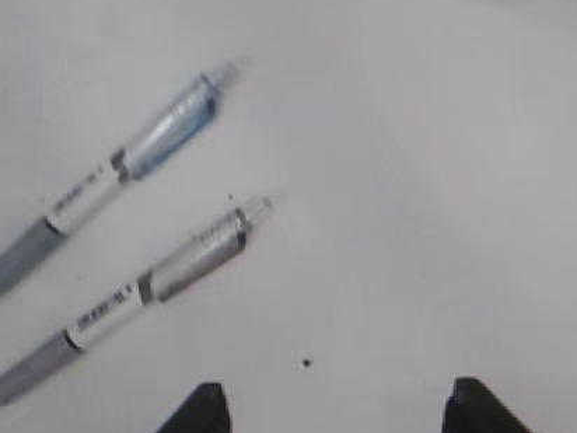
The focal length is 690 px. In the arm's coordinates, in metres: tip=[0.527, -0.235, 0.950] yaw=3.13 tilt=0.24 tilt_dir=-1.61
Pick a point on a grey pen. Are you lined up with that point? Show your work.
Grey pen: at (119, 304)
Where the gripper would land: (321, 245)
Offset right in the image ≈ -0.079 m
Offset up in the image ≈ -0.021 m
Image right, in the arm's axes = (cos(yaw), sin(yaw)) = (cos(3.13), sin(3.13)) = (-1.000, 0.012)
Image up, in the arm's axes = (-sin(yaw), cos(yaw)) = (-0.012, -1.000)
Move = offset right * image right + offset up * image up = -0.079 * (-1.000, 0.012) + (-0.021) * (-0.012, -1.000) = (0.079, 0.020) m
Goal = tip + move = (0.527, -0.235) + (0.079, 0.020) = (0.606, -0.215) m
Length of the move = sqrt(0.079^2 + 0.020^2) = 0.081 m
Lined up (within 0.02 m)? 0.081 >= 0.02, so no
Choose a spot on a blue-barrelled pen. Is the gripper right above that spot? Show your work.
Blue-barrelled pen: at (98, 188)
Where the gripper would land: (321, 245)
Offset right in the image ≈ -0.087 m
Offset up in the image ≈ 0.024 m
Image right, in the arm's axes = (cos(yaw), sin(yaw)) = (cos(3.13), sin(3.13)) = (-1.000, 0.012)
Image up, in the arm's axes = (-sin(yaw), cos(yaw)) = (-0.012, -1.000)
Move = offset right * image right + offset up * image up = -0.087 * (-1.000, 0.012) + 0.024 * (-0.012, -1.000) = (0.087, -0.025) m
Goal = tip + move = (0.527, -0.235) + (0.087, -0.025) = (0.614, -0.260) m
Length of the move = sqrt(0.087^2 + (-0.025)^2) = 0.091 m
Lined up (within 0.02 m)? 0.091 >= 0.02, so no
